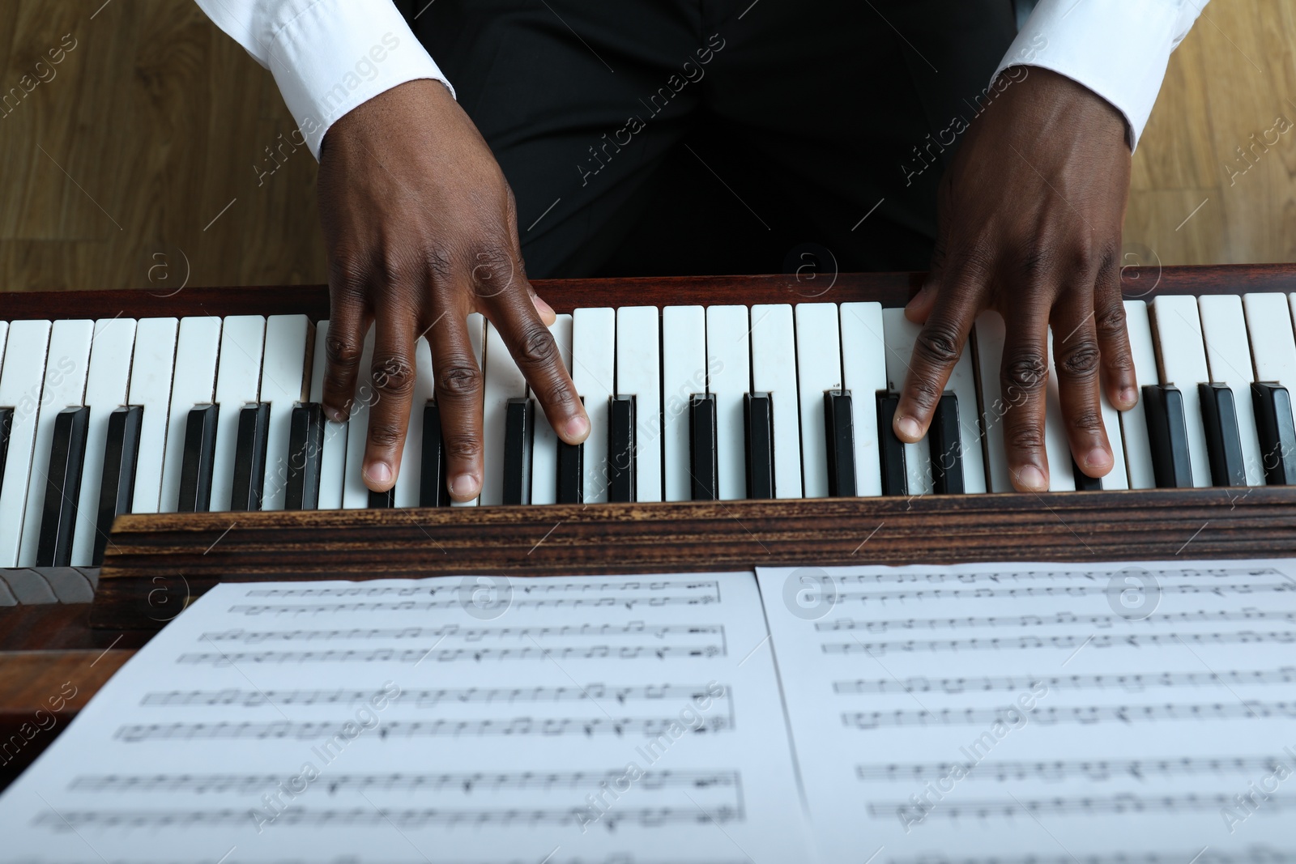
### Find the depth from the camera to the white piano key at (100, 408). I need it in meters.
Around 0.542m

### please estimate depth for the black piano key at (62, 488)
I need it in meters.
Around 0.534m

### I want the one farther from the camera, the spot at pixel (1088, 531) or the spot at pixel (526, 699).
The spot at pixel (1088, 531)

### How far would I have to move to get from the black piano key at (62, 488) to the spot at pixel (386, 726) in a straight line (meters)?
Around 0.288m

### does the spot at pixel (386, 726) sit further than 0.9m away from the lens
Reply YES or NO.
NO

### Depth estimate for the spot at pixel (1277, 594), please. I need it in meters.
Around 0.434m

